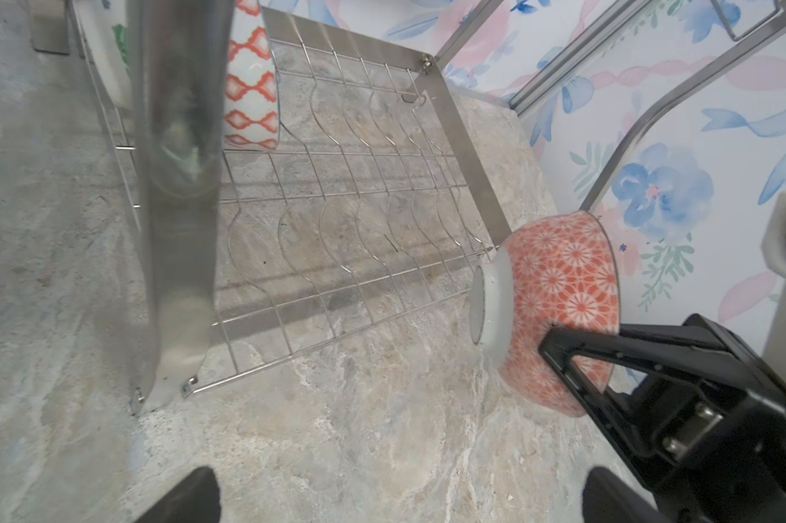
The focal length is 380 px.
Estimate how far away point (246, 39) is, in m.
0.23
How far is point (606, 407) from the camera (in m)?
0.18
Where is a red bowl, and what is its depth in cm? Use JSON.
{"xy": [565, 273], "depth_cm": 19.2}
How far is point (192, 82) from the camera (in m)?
0.09
